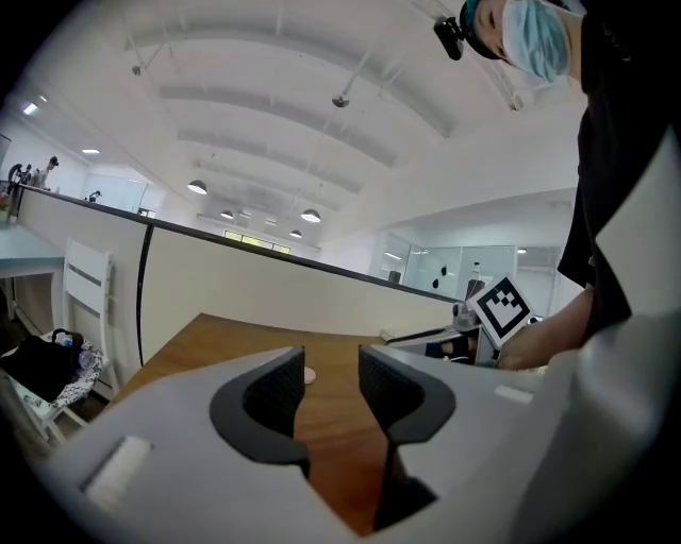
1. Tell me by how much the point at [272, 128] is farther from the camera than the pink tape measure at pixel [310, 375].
~7.7 feet.
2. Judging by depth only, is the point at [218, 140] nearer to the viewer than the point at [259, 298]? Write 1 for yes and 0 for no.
0
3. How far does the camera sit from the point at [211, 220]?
~15.7 feet.
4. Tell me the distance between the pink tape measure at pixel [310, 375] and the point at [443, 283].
~14.2 feet.
